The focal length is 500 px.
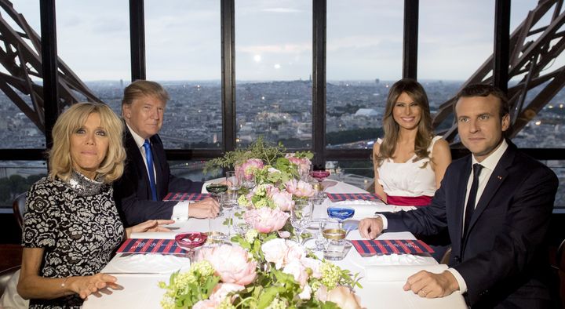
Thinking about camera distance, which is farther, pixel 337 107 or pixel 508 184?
pixel 337 107

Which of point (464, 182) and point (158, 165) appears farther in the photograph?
point (158, 165)

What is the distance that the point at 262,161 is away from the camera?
3221 millimetres

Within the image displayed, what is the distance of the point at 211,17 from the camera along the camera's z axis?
4699mm

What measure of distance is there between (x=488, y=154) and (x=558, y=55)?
3117 millimetres

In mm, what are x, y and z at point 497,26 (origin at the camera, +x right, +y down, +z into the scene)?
(1981, -1180, 4637)

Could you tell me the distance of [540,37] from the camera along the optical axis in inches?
182

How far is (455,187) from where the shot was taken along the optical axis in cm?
224

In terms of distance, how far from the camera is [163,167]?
347cm

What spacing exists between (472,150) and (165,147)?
3345 millimetres

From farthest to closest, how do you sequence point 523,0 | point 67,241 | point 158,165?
point 523,0 → point 158,165 → point 67,241

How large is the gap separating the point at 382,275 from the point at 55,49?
4039 mm

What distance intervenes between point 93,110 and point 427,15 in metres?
3.49

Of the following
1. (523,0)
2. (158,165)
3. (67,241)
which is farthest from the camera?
(523,0)

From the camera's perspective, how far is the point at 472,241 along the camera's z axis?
6.67 feet

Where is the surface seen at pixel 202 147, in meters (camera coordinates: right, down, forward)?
(-0.77, -0.06, 4.86)

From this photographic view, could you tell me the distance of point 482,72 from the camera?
4.77 m

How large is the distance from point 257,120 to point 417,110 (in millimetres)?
1868

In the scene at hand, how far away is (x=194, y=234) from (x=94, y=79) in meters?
3.24

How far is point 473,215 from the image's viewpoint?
79.7 inches

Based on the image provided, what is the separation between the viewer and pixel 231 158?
3318 millimetres

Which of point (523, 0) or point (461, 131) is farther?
point (523, 0)

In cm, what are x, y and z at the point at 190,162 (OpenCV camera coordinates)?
(-89, 8, 487)
